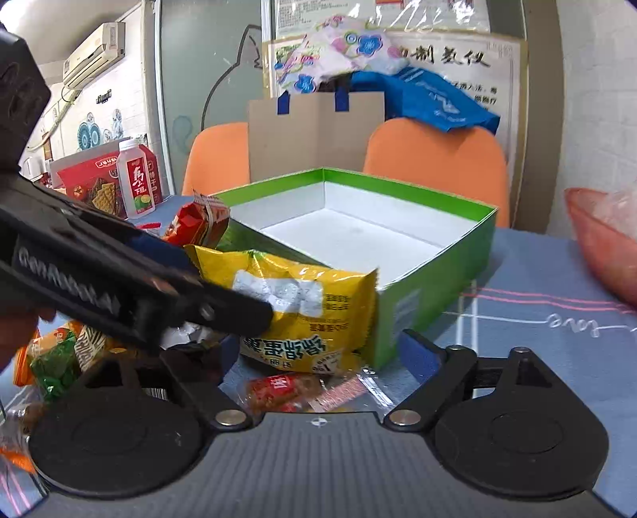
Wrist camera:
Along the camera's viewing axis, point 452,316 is 22.4 cm out.
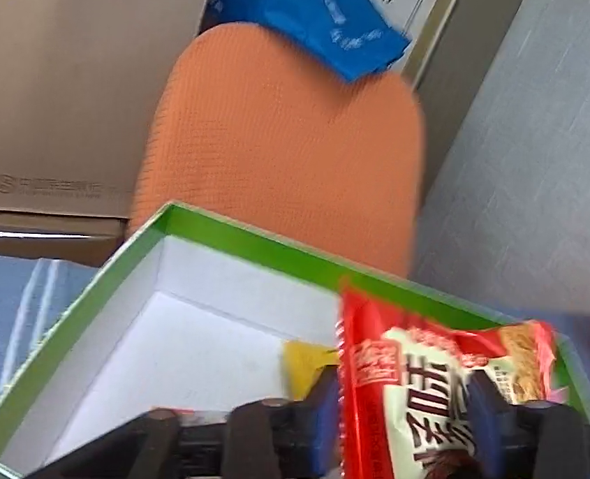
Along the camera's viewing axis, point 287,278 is 32.0 cm out.
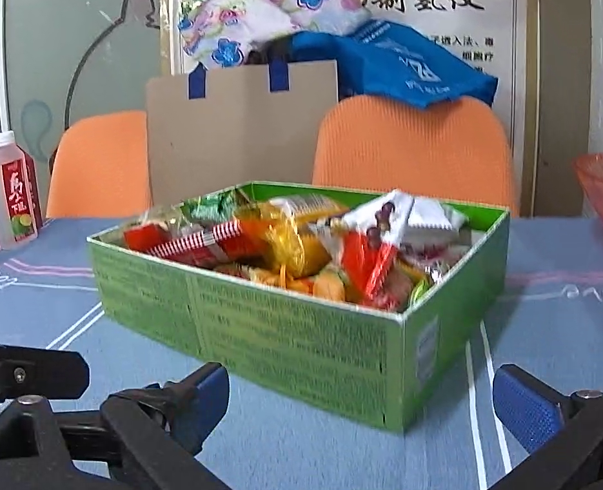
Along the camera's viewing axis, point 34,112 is 136.3 cm out.
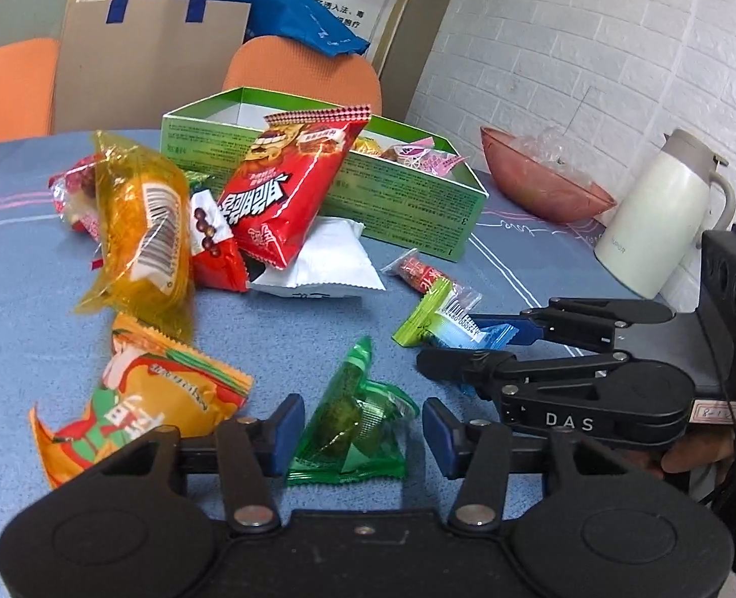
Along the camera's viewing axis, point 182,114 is 26.9 cm out.
